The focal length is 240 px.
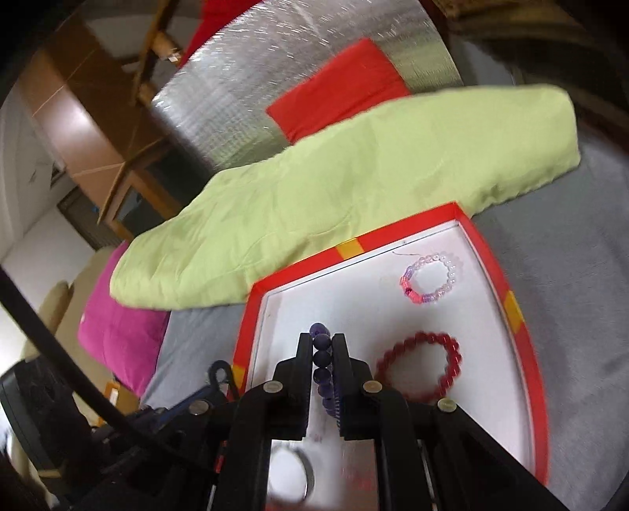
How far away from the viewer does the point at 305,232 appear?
28.1cm

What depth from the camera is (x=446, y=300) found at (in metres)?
0.178

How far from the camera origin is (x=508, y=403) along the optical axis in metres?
0.104

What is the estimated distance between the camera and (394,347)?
6.89 inches

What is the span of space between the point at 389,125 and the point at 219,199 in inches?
15.28

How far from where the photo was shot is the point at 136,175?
2.033 feet

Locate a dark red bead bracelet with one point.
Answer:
(421, 370)

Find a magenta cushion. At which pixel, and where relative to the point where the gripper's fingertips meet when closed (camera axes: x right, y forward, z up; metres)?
[118, 326], offset (-0.484, 0.296, -0.084)

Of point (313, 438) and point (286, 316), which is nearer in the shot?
point (313, 438)

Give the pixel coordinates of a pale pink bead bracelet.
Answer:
(431, 279)

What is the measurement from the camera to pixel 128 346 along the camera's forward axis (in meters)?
0.415

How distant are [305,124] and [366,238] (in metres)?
0.566

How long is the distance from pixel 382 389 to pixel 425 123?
289 millimetres

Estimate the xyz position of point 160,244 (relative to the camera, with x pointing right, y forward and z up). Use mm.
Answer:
(-326, 417, 67)

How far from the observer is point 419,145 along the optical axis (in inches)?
9.00

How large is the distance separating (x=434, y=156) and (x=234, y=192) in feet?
1.242

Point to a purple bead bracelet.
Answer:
(320, 356)

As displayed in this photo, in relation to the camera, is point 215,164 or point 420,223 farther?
point 215,164

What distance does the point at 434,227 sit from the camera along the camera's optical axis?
222 mm

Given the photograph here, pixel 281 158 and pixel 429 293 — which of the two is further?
pixel 281 158

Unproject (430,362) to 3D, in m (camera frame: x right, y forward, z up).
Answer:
(0.082, 0.155, -0.062)
